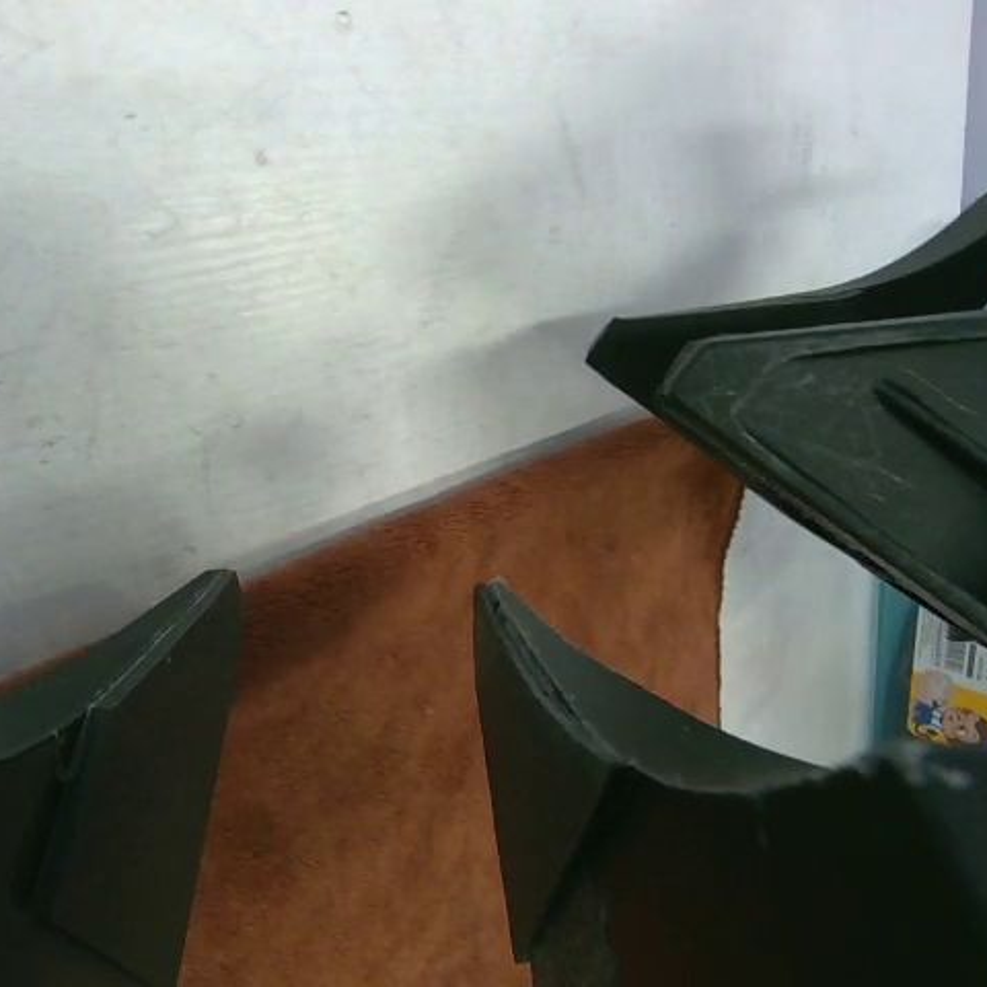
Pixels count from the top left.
The rust-brown terry towel near (350,868) appears at a camera distance of 0.19 m.
